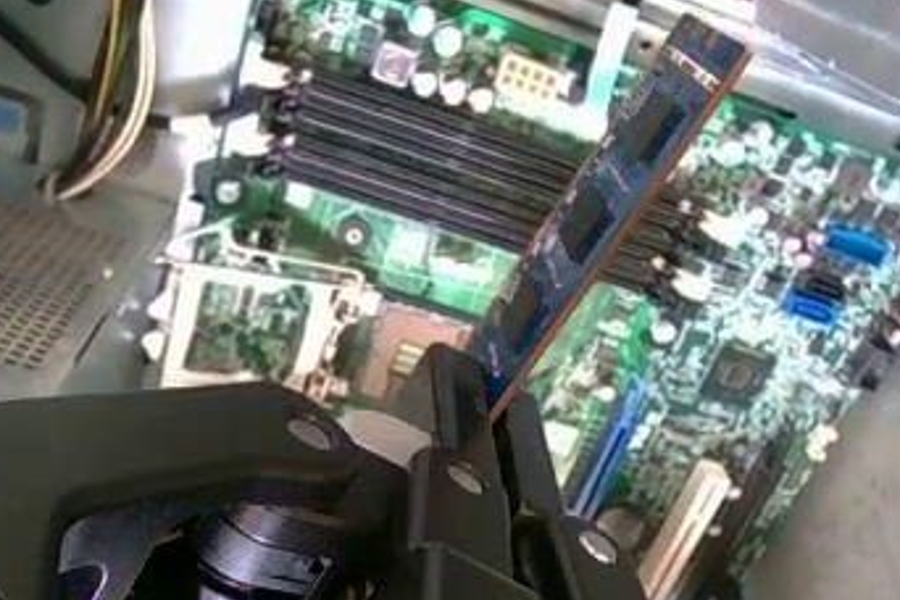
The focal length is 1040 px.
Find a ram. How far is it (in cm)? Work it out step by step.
Pixel: (619, 175)
Edges: (487, 371), (718, 31)
Size in the image = √((718 - 487)² + (371 - 31)²) = 411 px
Physical size ≈ 5.5 cm
Depth = focal length × physical size / size in the image = 1040 × 5.5 / 411 = 13.9 cm
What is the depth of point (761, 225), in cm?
34.1
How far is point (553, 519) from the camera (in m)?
0.128
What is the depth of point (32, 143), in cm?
34.0
